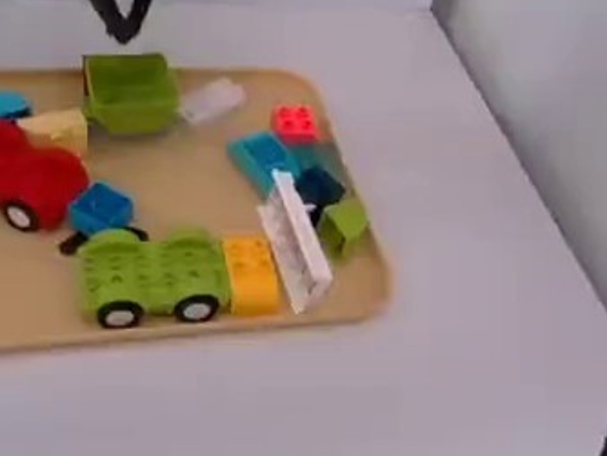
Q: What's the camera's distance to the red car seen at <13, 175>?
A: The camera is separated from the red car seen at <13, 175> by 47.0 centimetres.
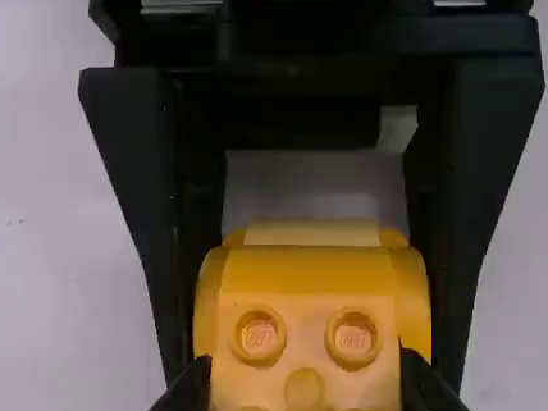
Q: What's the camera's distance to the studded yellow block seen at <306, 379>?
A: The camera is separated from the studded yellow block seen at <306, 379> by 8.4 centimetres.
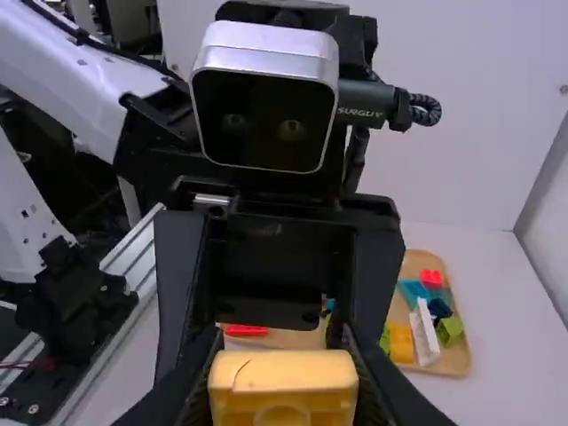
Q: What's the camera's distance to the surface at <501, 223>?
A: The camera is separated from the surface at <501, 223> by 77.1 centimetres.
